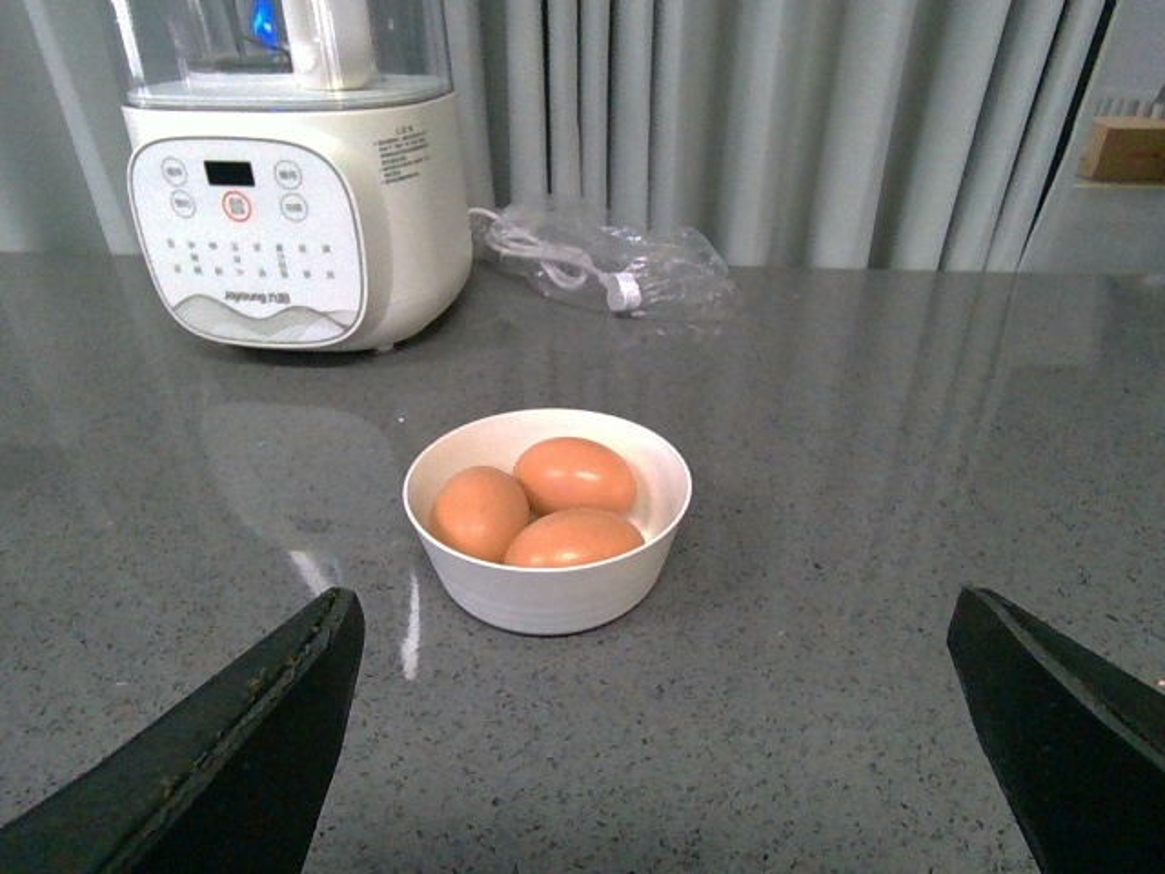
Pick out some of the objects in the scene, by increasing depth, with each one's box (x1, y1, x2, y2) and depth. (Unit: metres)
1. white bowl: [404, 408, 692, 635], 0.272 m
2. brown egg: [504, 508, 644, 568], 0.277 m
3. brown egg: [428, 466, 530, 563], 0.294 m
4. brown egg: [513, 437, 637, 513], 0.325 m
5. white soymilk maker: [111, 0, 471, 350], 0.430 m
6. clear plastic bag: [471, 198, 737, 320], 0.653 m
7. white power cable: [470, 208, 641, 313], 0.654 m

